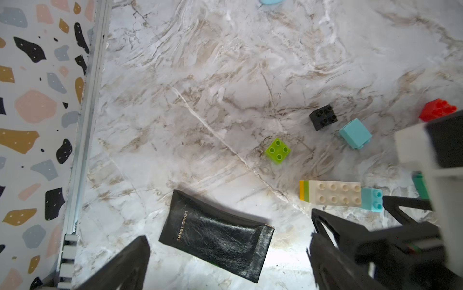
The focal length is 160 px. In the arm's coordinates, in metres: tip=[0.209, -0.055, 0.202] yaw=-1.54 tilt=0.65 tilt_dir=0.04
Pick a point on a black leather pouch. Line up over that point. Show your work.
Black leather pouch: at (215, 235)
Where the gripper would land: (229, 202)
Error right in the image ≈ -0.022 m
Error up in the image ≈ -0.046 m
Image right, in the arm's axes = (cos(yaw), sin(yaw)) = (cos(-1.54), sin(-1.54)) = (0.031, -1.000)
Image up, in the arm's axes = (-sin(yaw), cos(yaw)) = (1.000, 0.031)
Move = error right × image right + error up × image up = -0.022 × (0.031, -1.000) + (-0.046) × (1.000, 0.031) = (-0.047, 0.021) m
Goal = tip + move = (0.209, -0.055) + (-0.047, 0.021) = (0.162, -0.034) m
Length of the move = √((-0.047)² + 0.021²) = 0.051 m
Lined up already (within 0.02 m)? 0.051 ≥ 0.02, so no
